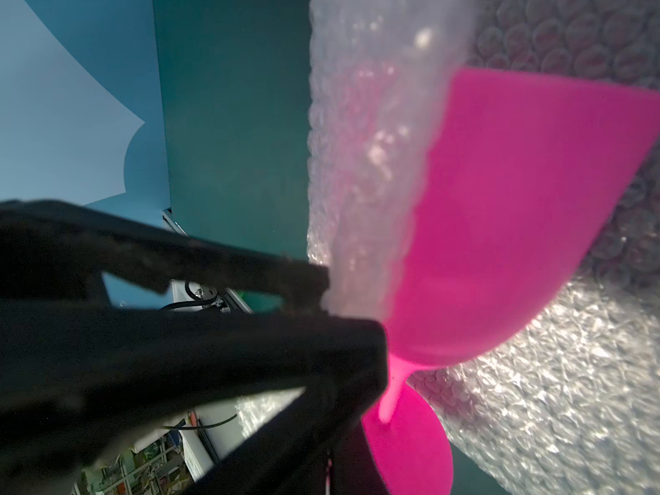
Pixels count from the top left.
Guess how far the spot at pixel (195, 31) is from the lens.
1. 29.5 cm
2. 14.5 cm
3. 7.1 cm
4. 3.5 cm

1. 29.5 cm

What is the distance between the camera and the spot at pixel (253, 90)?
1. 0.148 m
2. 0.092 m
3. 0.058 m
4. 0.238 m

4. 0.238 m

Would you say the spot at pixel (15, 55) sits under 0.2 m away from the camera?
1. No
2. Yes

1. No

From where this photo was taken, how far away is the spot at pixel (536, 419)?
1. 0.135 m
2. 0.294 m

1. 0.135 m

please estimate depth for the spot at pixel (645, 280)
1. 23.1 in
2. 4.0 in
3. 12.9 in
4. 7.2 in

2. 4.0 in

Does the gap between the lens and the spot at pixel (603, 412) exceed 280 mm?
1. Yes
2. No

2. No

